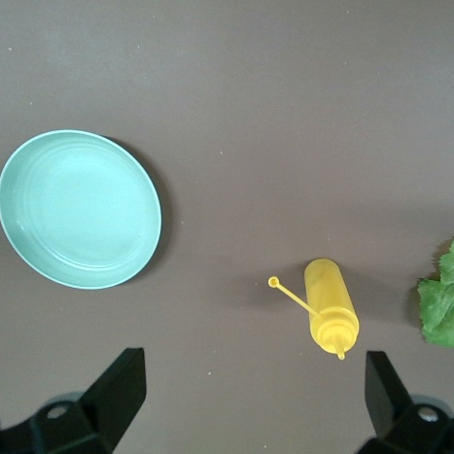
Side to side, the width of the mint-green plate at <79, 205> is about 19.9 centimeters.
